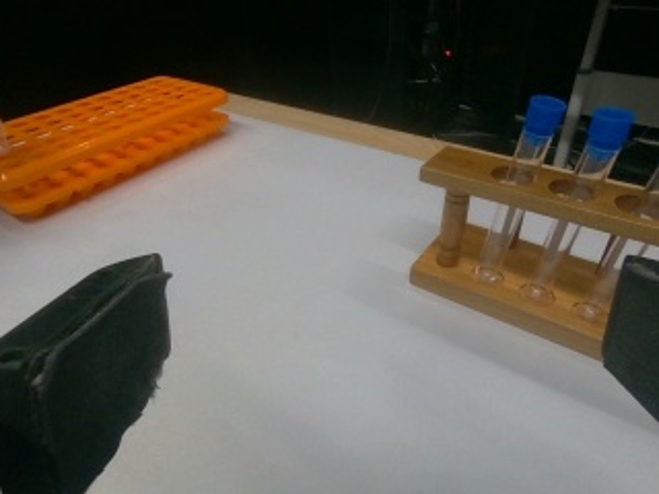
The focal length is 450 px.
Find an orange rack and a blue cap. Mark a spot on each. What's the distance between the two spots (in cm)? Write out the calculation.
Orange rack: at (95, 138), depth: about 39.2 cm
Blue cap: at (610, 118), depth: about 18.9 cm
Offset in the image plane: about 33.2 cm
Depth offset = 39.2 - 18.9 = 20.3 cm
Straight-line distance = sqrt(offset in the image plane^2 + depth offset^2) = sqrt(33.2^2 + 20.3^2) = 38.9 cm
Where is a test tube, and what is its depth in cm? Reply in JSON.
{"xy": [544, 114], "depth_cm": 20.5}
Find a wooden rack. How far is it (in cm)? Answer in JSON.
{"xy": [462, 169], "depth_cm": 24.0}
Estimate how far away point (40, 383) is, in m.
0.055
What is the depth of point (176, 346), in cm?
26.0
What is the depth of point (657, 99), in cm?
139.6
